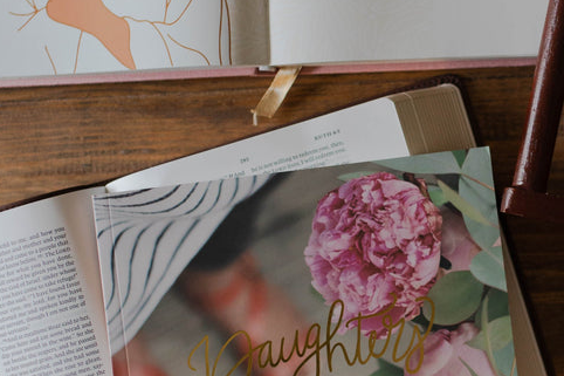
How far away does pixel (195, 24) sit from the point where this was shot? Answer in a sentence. The camera sees pixel (195, 24) at a depth of 53.3 cm.
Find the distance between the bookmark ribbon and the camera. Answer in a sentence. The camera sees the bookmark ribbon at a depth of 54.2 cm.
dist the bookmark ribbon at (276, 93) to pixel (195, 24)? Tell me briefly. Straight-line distance, the bookmark ribbon at (276, 93) to pixel (195, 24): 5.0 cm.
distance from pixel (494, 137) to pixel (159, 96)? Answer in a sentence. The distance of pixel (494, 137) from pixel (159, 96) is about 16.4 cm.
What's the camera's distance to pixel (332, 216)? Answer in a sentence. In camera coordinates, pixel (332, 216) has a depth of 52.2 cm.
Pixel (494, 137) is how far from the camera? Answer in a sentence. In this image, the depth of pixel (494, 137) is roughly 54.6 cm.
